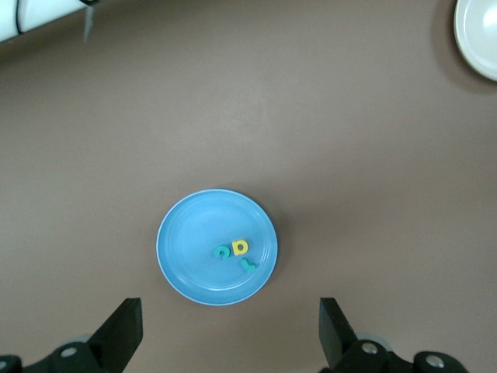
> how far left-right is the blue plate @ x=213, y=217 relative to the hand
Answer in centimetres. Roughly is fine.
left: 5 centimetres
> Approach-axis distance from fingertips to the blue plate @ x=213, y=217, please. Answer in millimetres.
339 millimetres
